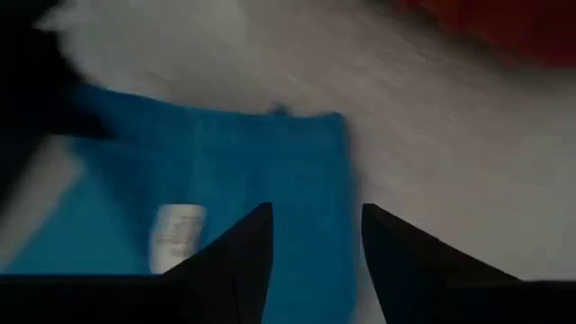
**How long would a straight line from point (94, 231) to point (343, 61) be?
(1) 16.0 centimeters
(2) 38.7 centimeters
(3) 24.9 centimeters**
3

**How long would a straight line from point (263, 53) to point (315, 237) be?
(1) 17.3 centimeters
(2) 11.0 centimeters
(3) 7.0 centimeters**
1

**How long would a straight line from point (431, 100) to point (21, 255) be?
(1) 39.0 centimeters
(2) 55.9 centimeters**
1

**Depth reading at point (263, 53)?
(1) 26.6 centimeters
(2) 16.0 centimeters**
1

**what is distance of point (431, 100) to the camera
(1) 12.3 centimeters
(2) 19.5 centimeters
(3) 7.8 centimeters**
2

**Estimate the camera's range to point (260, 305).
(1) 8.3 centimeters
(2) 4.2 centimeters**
1

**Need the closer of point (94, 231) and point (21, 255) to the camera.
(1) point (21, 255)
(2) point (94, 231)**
2

